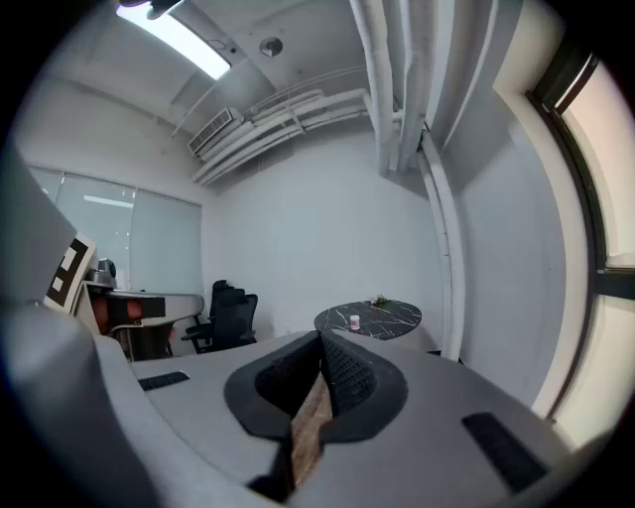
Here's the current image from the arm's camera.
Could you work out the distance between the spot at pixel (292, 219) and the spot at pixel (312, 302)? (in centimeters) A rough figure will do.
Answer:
105 centimeters
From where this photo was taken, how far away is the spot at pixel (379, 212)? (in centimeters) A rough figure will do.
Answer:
152 centimeters
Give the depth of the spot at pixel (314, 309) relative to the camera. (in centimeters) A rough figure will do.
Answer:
174 centimeters
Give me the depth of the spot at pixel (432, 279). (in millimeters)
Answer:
1324 millimeters
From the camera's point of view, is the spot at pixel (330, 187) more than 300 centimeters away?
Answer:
No
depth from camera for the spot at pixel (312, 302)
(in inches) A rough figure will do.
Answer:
69 inches
